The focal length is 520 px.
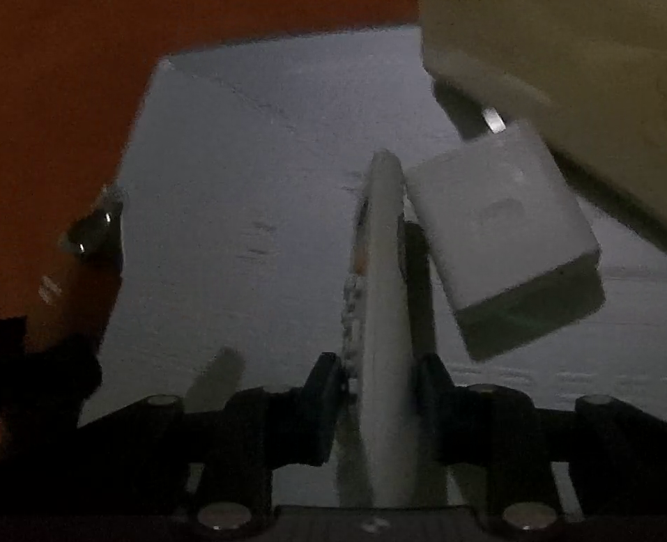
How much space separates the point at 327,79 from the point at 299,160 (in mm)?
49

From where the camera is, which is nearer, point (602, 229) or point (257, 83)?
point (602, 229)

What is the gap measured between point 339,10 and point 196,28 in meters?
0.132

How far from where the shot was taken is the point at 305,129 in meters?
0.268

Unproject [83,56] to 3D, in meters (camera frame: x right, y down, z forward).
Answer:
(-0.259, -0.211, 0.452)

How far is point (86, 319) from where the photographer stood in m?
0.186

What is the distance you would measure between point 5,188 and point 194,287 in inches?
13.05

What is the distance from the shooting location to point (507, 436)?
0.081 m

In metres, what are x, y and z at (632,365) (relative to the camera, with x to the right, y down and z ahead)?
(0.118, 0.039, 0.180)

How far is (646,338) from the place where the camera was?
0.589ft

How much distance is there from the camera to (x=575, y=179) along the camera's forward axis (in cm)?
20.6

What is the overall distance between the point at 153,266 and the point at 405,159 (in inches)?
6.10

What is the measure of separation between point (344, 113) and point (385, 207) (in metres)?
0.114

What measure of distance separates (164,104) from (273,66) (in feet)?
0.274

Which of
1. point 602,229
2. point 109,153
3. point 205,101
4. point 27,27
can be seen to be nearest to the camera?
point 602,229

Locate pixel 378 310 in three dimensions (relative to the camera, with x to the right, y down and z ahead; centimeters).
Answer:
(1.2, 1.1, 14.2)

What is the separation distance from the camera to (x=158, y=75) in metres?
0.332

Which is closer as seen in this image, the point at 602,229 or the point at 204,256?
the point at 602,229

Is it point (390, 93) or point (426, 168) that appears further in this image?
point (390, 93)

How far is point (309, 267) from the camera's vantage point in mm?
249

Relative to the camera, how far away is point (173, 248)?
0.286m

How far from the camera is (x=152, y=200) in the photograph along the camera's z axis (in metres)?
0.302

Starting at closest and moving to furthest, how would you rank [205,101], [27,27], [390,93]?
1. [390,93]
2. [205,101]
3. [27,27]
